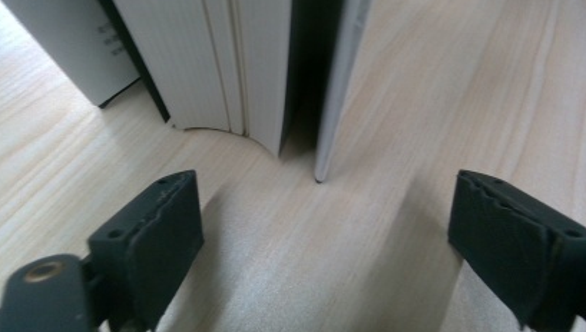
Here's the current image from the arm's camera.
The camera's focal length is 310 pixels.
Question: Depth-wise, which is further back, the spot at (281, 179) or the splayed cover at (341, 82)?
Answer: the spot at (281, 179)

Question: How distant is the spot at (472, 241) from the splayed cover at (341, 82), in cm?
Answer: 5.4 cm

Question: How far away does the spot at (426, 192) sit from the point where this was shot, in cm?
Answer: 11.0 cm

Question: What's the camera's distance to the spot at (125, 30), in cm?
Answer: 8.6 cm

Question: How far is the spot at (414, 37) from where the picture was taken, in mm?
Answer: 148 mm

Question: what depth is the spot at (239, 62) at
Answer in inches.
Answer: 3.4 in

